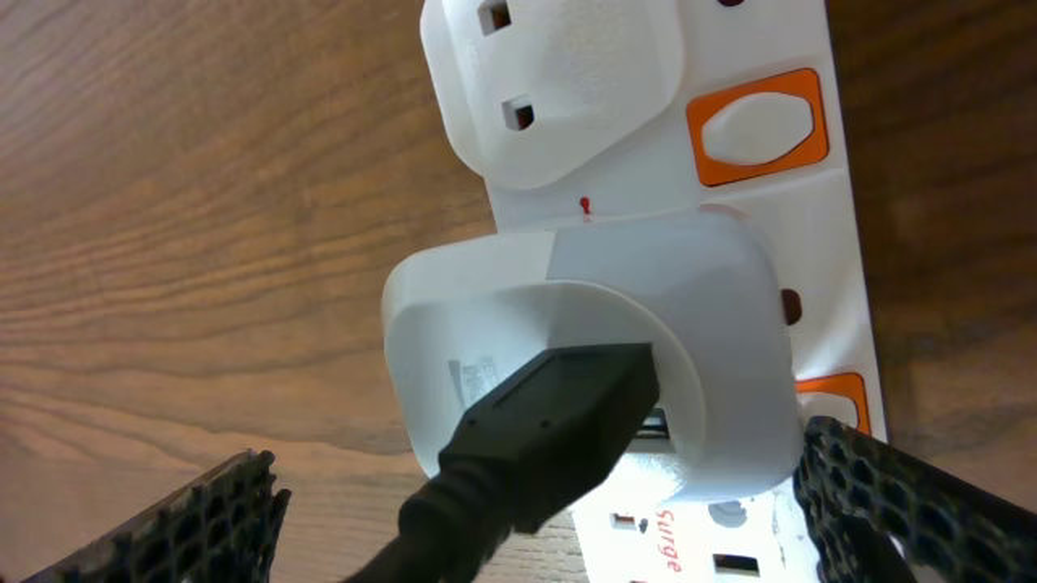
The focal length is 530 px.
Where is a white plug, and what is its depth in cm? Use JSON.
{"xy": [559, 70], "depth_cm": 9.4}
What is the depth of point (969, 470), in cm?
10.8
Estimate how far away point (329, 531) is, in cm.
21.1
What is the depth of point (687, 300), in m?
0.069
